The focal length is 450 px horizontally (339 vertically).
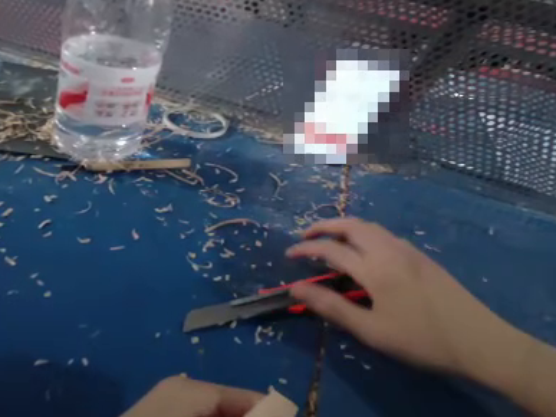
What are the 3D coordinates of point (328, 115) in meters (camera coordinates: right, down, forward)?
(0.058, -0.146, 0.532)

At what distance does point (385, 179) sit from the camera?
22.72 inches

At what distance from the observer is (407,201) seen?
55.5cm

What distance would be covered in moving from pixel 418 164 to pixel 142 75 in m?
0.423

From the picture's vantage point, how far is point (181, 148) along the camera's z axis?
0.490 meters

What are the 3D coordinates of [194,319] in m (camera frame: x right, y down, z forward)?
(-0.062, 0.101, 0.335)

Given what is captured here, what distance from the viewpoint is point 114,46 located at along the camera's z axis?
0.391m

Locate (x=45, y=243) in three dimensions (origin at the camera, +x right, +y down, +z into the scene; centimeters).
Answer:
(-18.4, 3.8, 33.8)

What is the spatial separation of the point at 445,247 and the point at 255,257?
0.705 feet

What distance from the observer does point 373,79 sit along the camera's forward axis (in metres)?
0.522

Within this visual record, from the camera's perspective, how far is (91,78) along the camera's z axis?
33.5 cm

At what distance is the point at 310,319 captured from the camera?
37.3 cm

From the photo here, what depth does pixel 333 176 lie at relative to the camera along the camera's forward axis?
55.0 centimetres

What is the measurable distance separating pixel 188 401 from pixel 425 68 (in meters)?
0.458

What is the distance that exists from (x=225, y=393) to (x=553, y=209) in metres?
0.576

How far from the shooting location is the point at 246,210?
448 mm
